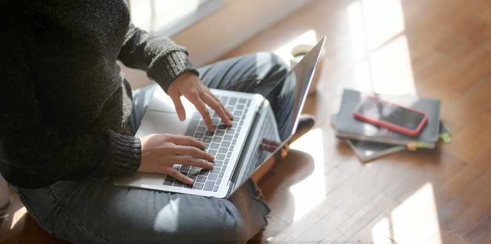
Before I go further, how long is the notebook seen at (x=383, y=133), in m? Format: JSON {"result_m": 0.21}
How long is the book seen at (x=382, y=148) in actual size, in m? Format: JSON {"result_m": 0.21}
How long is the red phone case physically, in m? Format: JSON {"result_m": 0.14}
